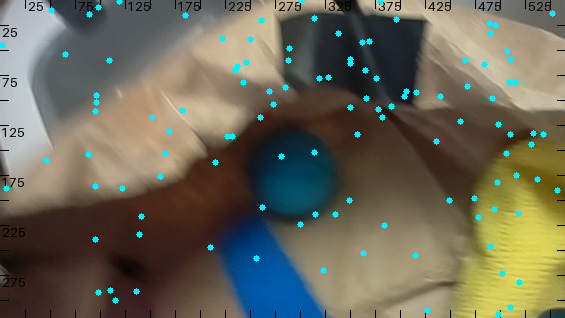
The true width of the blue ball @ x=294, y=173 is 1.5 inches.
